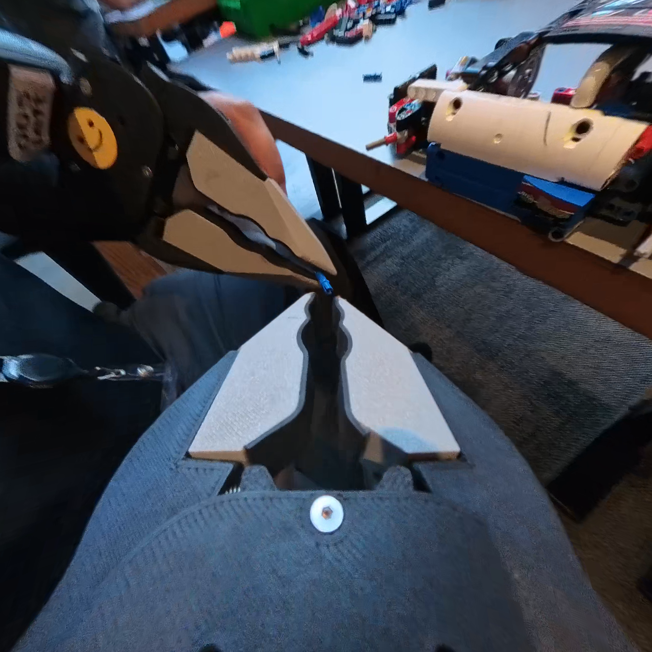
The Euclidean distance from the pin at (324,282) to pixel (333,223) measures 117 cm.
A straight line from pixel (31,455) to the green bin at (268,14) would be 77 cm long.
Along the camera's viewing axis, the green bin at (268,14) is 52 cm out.
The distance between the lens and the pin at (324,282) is 16 cm.
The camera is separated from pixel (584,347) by 74 cm.
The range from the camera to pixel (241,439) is 7 cm.
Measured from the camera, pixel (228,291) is 35 cm away.
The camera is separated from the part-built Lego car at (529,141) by 13 cm.
